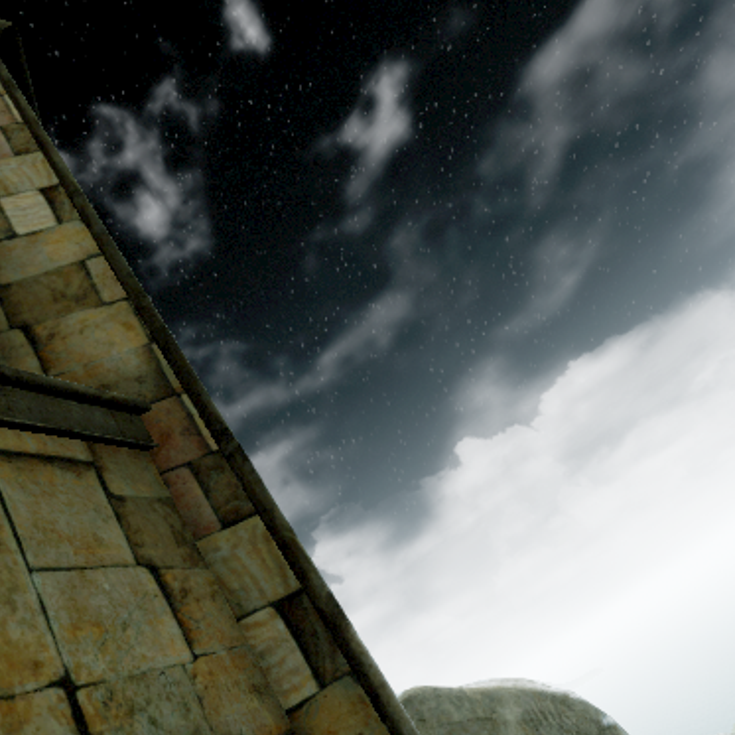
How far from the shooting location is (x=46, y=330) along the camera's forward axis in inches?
137

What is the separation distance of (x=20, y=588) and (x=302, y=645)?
4.02 feet

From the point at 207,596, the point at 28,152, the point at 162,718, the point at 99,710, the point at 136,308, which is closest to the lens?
the point at 99,710

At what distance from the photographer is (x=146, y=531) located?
260 cm

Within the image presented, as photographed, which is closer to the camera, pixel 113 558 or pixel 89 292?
pixel 113 558

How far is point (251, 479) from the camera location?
302 centimetres

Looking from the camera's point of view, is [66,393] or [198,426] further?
[198,426]

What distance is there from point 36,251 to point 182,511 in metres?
2.12

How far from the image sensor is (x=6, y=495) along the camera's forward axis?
213 centimetres

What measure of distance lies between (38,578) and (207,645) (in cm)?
74

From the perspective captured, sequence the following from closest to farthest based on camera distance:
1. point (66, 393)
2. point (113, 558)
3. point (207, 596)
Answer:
point (113, 558)
point (207, 596)
point (66, 393)

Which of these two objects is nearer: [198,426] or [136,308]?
[198,426]

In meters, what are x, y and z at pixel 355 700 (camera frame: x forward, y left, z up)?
(2.49, 0.06, -1.40)

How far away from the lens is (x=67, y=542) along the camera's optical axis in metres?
2.19

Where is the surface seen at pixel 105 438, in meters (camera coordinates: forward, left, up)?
(2.82, 1.25, -0.34)

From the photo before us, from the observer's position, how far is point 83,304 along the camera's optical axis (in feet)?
12.0

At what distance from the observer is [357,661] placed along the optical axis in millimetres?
2546

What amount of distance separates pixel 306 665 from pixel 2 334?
250 cm

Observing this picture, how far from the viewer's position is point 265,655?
99.9 inches

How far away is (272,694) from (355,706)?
13.7 inches

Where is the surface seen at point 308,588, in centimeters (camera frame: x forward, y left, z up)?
(273, 28, -100)

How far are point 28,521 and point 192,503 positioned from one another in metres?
0.91

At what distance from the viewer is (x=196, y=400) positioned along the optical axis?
10.8 feet
